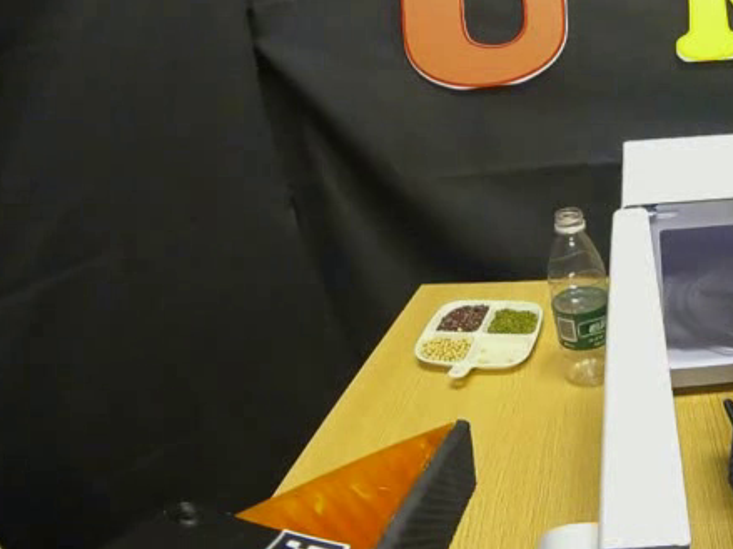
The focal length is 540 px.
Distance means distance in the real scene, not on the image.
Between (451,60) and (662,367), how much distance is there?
0.697 meters

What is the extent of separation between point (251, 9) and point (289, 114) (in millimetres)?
218

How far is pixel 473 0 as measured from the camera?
0.710 m

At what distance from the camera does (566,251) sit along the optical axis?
482 mm

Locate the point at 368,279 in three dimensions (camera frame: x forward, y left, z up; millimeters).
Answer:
(950, -2, -10)

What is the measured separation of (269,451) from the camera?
36.17 inches

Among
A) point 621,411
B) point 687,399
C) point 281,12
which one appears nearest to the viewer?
point 621,411

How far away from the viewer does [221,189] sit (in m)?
0.819

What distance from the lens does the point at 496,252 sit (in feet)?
2.742

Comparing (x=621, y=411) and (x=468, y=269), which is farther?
(x=468, y=269)

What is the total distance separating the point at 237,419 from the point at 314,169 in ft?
1.612

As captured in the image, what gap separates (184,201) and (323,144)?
25.9cm

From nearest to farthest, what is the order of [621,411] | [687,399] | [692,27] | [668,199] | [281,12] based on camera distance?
[621,411]
[668,199]
[687,399]
[692,27]
[281,12]

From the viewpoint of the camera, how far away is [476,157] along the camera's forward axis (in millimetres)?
795

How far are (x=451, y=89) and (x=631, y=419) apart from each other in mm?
711

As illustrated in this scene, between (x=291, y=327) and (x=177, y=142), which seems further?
(x=291, y=327)

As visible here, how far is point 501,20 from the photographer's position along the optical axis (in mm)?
709

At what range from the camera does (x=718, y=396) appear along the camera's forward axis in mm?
427

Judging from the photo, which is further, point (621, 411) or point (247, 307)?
point (247, 307)

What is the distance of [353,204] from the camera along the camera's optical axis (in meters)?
0.906

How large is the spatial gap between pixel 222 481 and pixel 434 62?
86.1 cm

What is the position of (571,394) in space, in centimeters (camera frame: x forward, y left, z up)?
(52.8, -20.7, -15.0)

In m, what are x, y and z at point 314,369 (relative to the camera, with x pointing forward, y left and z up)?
(0.964, 0.104, -0.191)
